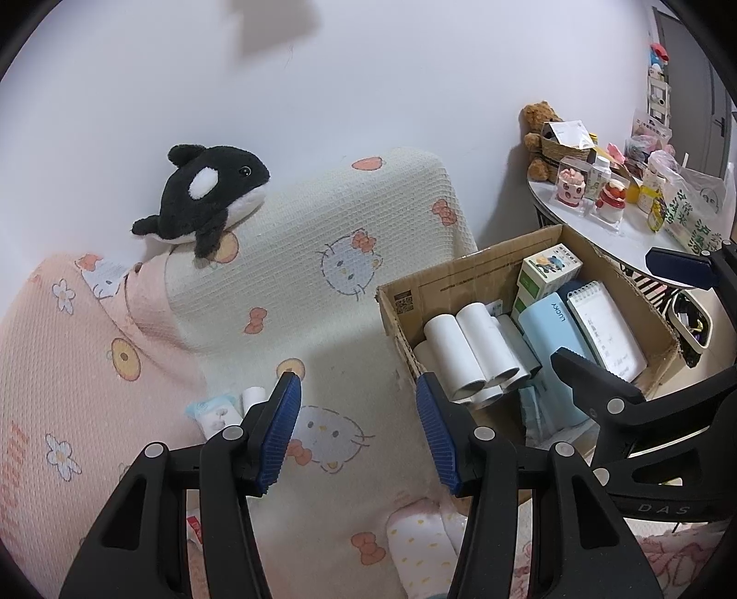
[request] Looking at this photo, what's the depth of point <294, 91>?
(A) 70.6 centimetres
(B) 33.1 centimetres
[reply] (B) 33.1 centimetres
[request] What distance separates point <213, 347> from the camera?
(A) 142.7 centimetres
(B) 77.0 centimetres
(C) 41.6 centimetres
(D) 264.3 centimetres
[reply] (C) 41.6 centimetres
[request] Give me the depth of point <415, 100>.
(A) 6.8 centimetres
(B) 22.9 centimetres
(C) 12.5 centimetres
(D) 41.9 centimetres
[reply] (D) 41.9 centimetres
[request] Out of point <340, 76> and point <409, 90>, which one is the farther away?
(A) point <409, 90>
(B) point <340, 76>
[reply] (A) point <409, 90>
